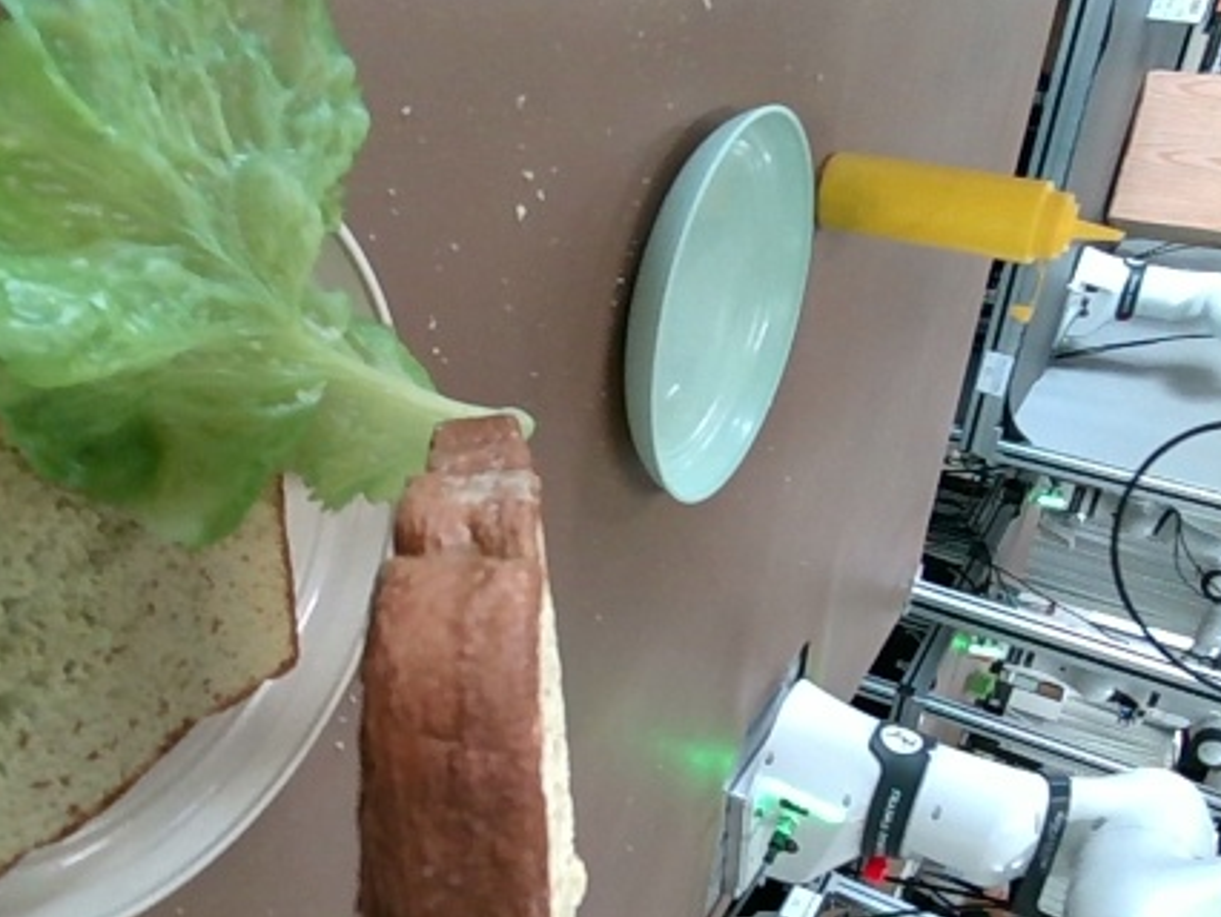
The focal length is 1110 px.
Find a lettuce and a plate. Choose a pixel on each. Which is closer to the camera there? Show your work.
Lettuce: pixel (141, 150), depth ≈ 19.1 cm
Plate: pixel (720, 285), depth ≈ 58.6 cm
Comparison: 19.1 < 58.6
Closer: lettuce
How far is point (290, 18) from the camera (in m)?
0.21
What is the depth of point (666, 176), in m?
0.50
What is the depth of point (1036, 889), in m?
0.99
